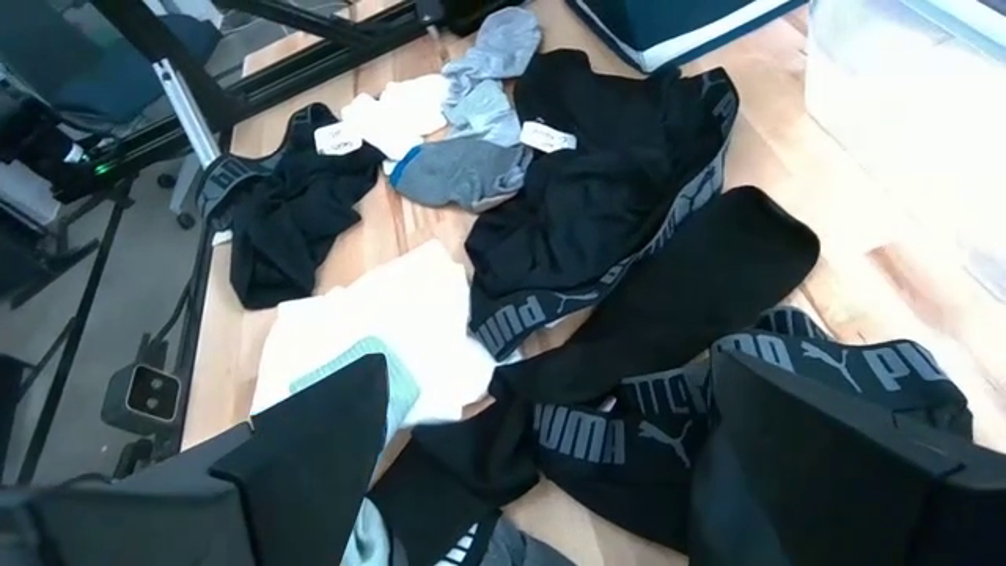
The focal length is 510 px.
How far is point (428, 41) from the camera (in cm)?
65.6
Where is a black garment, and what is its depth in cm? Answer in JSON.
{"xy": [285, 197], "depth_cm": 50.8}
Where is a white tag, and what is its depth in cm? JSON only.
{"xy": [543, 139], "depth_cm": 45.6}
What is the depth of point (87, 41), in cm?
231.1
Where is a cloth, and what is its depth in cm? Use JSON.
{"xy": [466, 172], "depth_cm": 47.8}
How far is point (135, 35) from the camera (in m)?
0.619
